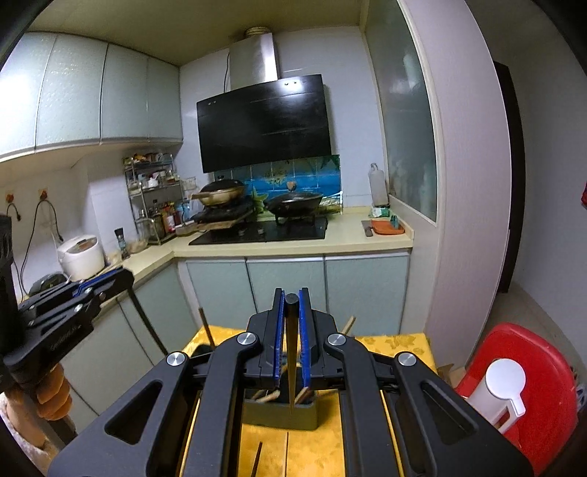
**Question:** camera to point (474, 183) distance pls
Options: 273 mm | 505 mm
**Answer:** 505 mm

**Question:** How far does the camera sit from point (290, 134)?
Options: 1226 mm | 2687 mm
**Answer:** 1226 mm

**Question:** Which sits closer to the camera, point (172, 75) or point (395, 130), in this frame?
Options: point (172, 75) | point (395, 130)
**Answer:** point (395, 130)

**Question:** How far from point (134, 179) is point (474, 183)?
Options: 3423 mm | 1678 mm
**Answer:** 1678 mm

